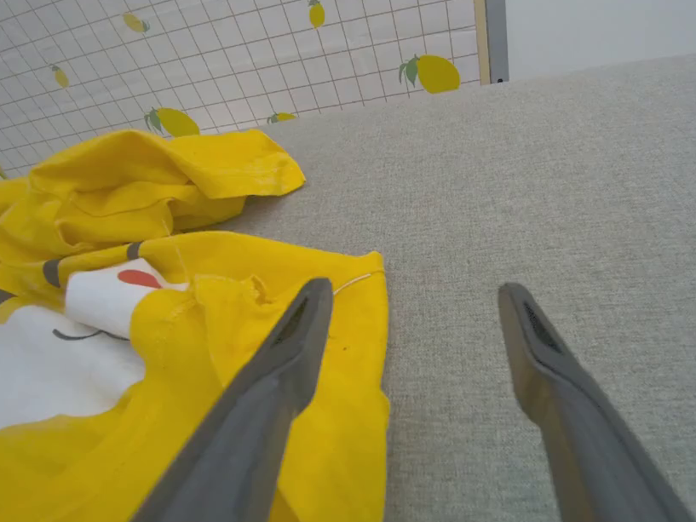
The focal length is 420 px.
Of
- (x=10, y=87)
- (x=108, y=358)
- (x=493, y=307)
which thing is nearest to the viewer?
(x=493, y=307)

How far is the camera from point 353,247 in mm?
214

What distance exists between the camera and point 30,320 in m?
0.21

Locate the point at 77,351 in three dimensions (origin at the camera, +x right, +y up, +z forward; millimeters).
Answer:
(-116, -39, 194)

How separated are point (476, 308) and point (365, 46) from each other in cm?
78.0

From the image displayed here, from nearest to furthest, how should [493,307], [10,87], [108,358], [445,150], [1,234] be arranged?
[493,307] → [108,358] → [1,234] → [445,150] → [10,87]

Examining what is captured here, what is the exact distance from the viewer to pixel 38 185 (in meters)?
0.22

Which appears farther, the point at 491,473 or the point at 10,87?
the point at 10,87

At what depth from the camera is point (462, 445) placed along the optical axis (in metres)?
0.13

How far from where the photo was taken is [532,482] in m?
0.12

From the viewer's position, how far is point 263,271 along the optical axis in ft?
0.66

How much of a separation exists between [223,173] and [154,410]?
0.444 feet

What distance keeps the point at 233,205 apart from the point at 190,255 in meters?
0.06

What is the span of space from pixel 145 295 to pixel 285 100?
0.82 metres

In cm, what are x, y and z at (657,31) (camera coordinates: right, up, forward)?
(67.9, 50.9, 82.4)

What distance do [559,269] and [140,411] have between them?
171 millimetres

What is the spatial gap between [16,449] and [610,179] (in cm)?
28.5

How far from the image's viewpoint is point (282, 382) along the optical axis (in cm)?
7.7

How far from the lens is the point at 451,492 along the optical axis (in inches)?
4.76

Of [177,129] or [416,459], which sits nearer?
[416,459]

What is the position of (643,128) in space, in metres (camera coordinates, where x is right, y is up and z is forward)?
(0.176, 0.079, 0.227)

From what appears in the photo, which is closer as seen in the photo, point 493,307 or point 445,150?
point 493,307

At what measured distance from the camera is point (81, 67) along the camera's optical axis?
941 mm
